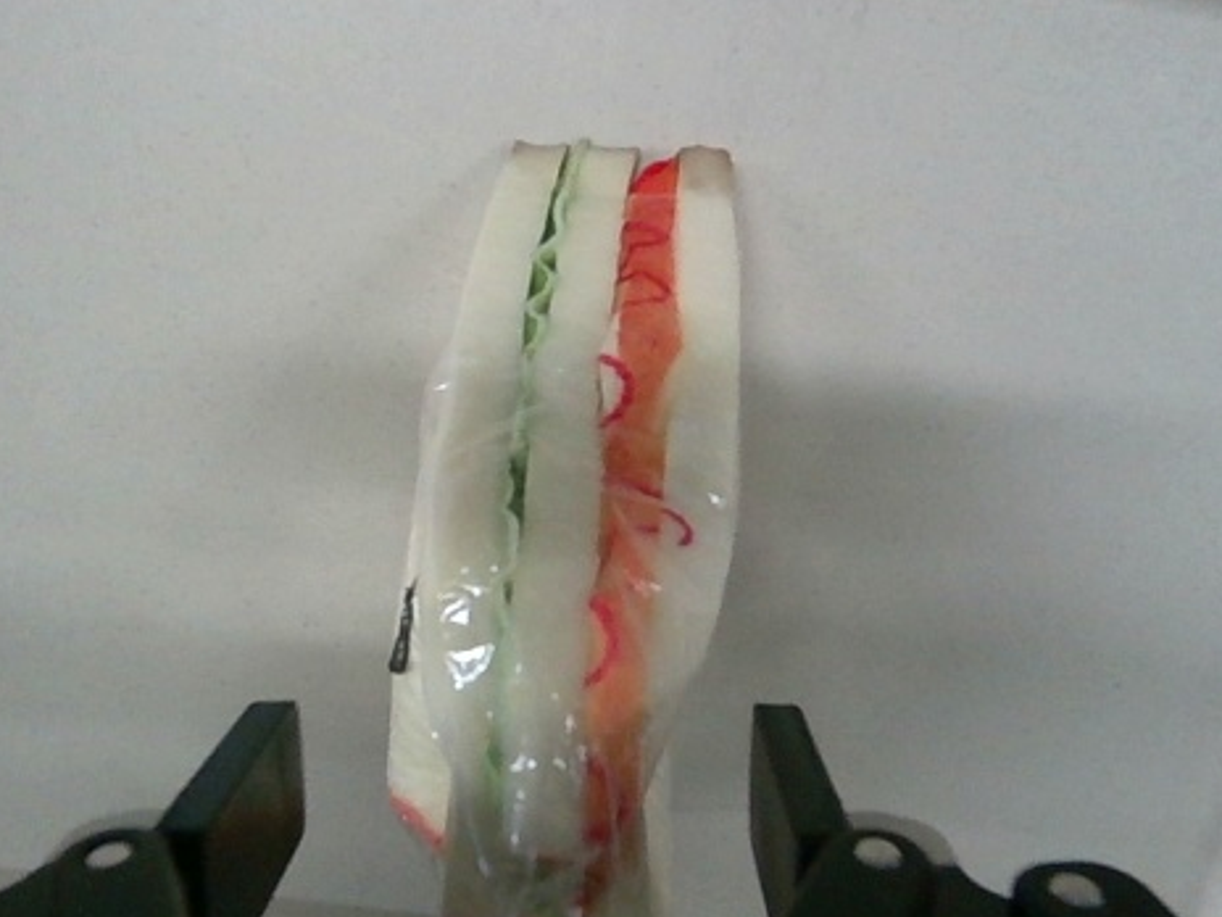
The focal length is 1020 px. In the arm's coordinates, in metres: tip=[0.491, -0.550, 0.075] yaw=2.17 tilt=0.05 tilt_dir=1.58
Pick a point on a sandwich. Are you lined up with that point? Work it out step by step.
Sandwich: at (570, 559)
Going straight down, the gripper lands at: (531, 738)
Offset right in the image ~ 0.006 m
Offset up in the image ~ 0.032 m
Image right, in the arm's axes = (cos(yaw), sin(yaw)) = (cos(2.17), sin(2.17)) = (-0.564, 0.826)
Image up, in the arm's axes = (-sin(yaw), cos(yaw)) = (-0.826, -0.564)
Move = offset right * image right + offset up * image up = 0.006 * (-0.564, 0.826) + 0.032 * (-0.826, -0.564) = (-0.030, -0.013) m
Target = tip + move = (0.491, -0.550) + (-0.030, -0.013) = (0.461, -0.563) m
Length of the move = sqrt((-0.030)**2 + (-0.013)**2) = 0.033 m
Lined up (within 0.02 m)? 0.033 >= 0.02, so no
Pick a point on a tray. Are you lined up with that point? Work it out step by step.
Tray: at (77, 293)
Going straight down, the gripper lands at: (531, 738)
Offset right in the image ~ -0.096 m
Offset up in the image ~ 0.067 m
Image right, in the arm's axes = (cos(yaw), sin(yaw)) = (cos(2.17), sin(2.17)) = (-0.564, 0.826)
Image up, in the arm's axes = (-sin(yaw), cos(yaw)) = (-0.826, -0.564)
Move = offset right * image right + offset up * image up = -0.096 * (-0.564, 0.826) + 0.067 * (-0.826, -0.564) = (-0.001, -0.117) m
Target = tip + move = (0.491, -0.550) + (-0.001, -0.117) = (0.490, -0.667) m
Length of the move = sqrt((-0.001)**2 + (-0.117)**2) = 0.117 m
Lined up (within 0.02 m)? 0.117 >= 0.02, so no
